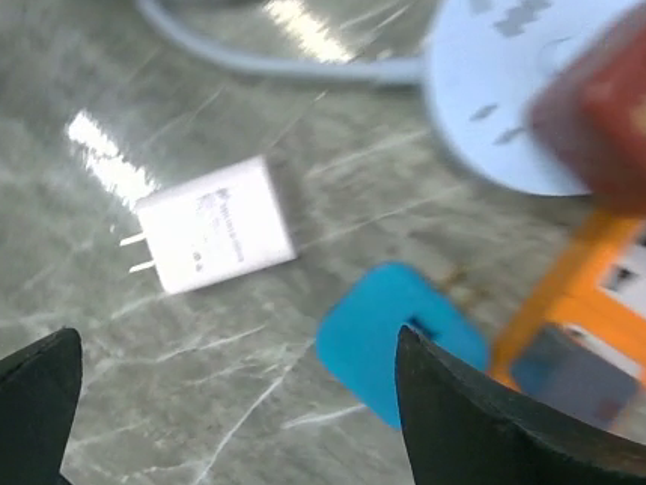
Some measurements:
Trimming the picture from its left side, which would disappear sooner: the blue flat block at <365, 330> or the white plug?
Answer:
the white plug
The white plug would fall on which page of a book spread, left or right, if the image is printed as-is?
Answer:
left
